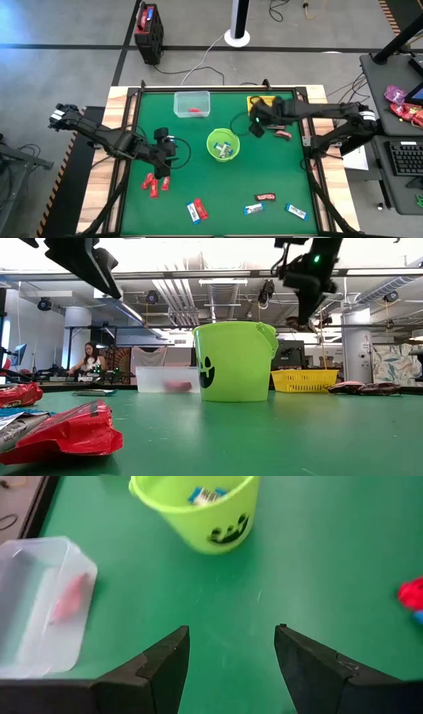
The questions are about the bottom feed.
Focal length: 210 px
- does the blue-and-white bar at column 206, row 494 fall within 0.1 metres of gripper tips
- No.
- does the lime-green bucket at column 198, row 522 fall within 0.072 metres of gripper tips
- No.
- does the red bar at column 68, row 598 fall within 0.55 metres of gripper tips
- Yes.
